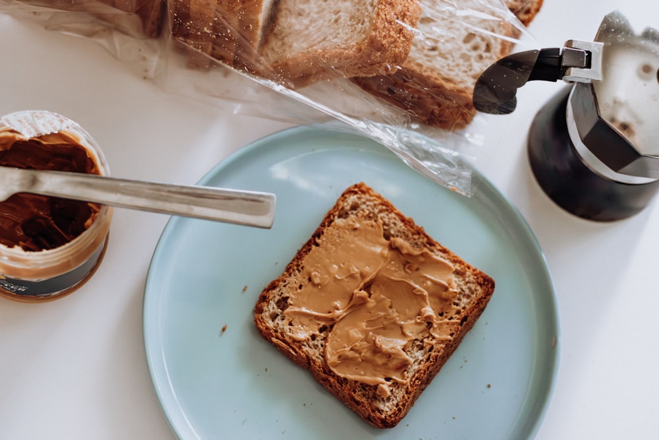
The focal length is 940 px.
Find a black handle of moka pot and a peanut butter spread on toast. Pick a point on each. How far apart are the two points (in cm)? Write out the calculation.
Black handle of moka pot: at (520, 74), depth ≈ 50.0 cm
Peanut butter spread on toast: at (371, 301), depth ≈ 52.3 cm
Gap in the image plane ≈ 14.6 cm
Depth gap = 52.3 − 50.0 = 2.3 cm
Total distance = √(gap in the image plane² + depth gap²) = √(14.6² + 2.3²) = 14.8 cm
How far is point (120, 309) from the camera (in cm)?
53.8
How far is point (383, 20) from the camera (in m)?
0.51
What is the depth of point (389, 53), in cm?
51.5
